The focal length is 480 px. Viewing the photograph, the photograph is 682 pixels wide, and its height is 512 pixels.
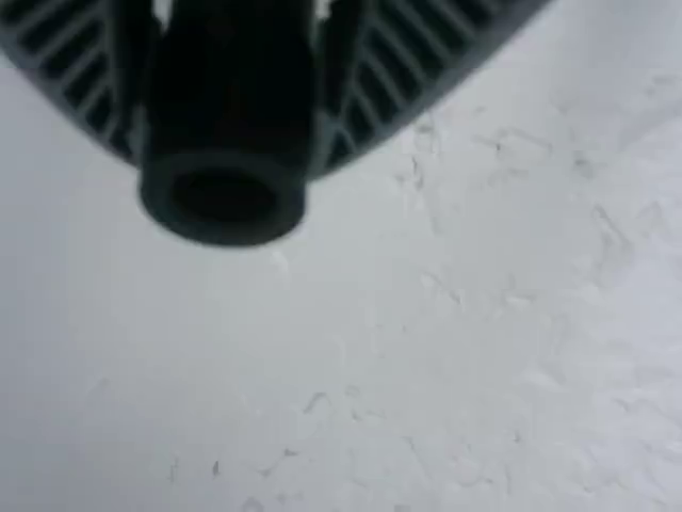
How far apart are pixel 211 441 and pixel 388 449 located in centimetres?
8.6

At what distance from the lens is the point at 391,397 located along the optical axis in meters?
0.235

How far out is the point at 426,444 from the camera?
9.17 inches

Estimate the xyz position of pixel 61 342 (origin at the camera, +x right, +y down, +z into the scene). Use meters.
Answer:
(-0.137, 0.047, 0.244)

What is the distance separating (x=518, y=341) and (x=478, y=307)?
0.024 meters

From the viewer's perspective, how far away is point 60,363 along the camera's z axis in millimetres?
243

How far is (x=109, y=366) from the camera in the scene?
24.2 centimetres

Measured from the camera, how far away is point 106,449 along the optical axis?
24.0cm

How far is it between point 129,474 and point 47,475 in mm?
42

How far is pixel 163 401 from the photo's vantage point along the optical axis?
0.240 m

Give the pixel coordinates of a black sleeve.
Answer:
(225,140)

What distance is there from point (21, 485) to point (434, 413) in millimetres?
208

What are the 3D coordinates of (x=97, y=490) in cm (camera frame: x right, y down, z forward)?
(-11.7, 11.9, 23.9)

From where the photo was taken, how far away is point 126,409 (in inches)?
9.45

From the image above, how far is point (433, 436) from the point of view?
233 mm
